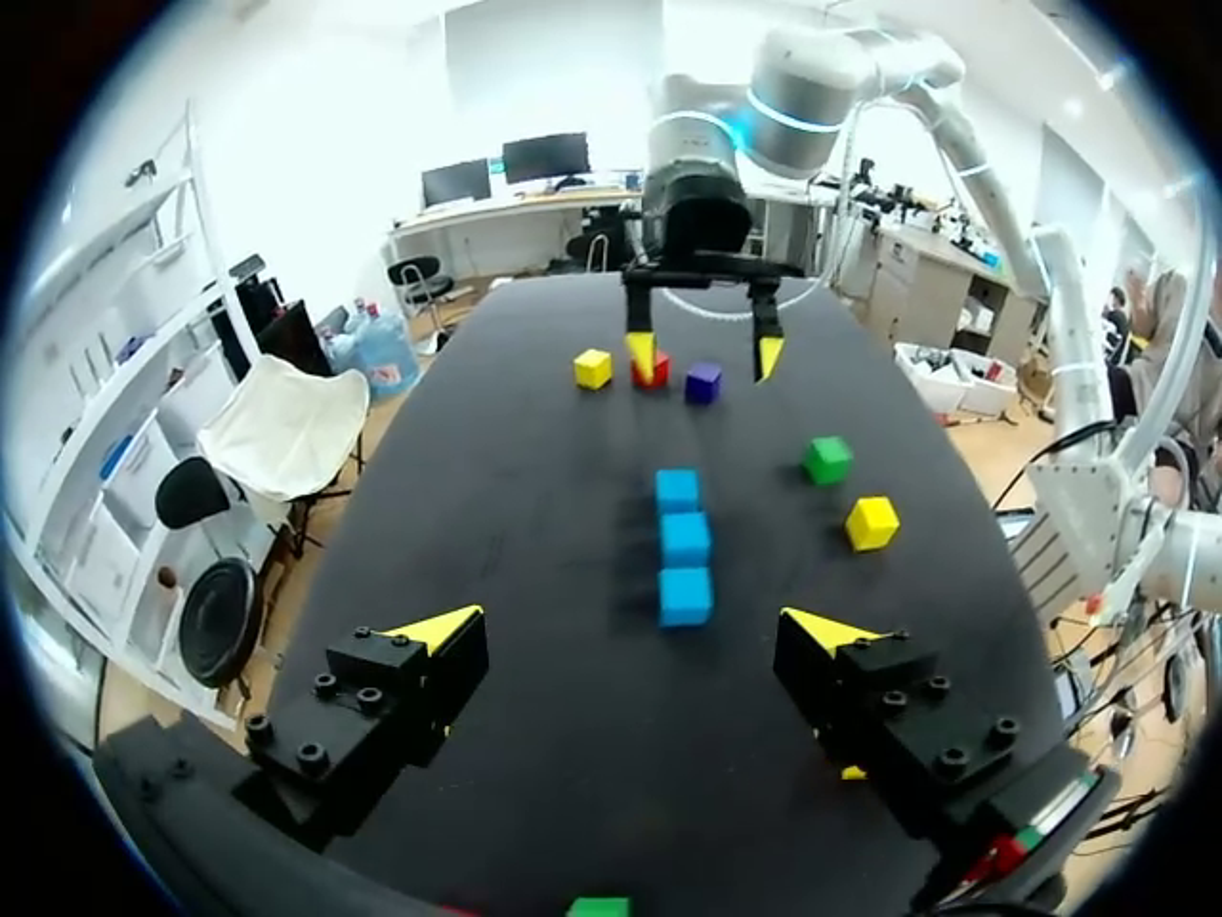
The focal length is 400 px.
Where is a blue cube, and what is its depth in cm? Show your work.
Position in the image: (684, 591)
Endpoints: (661, 597), (711, 597)
Size in the image = 711 - 661 = 50 px
Physical size ≈ 3.2 cm
Distance = focal length × physical size / size in the image = 400 × 3.2 / 50 = 25.6 cm
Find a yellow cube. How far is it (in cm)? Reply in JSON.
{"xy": [871, 524], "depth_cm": 27.2}
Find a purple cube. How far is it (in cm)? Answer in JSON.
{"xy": [701, 386], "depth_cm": 41.7}
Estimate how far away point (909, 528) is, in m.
0.301
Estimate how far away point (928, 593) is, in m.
0.254
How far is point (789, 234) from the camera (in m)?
2.451
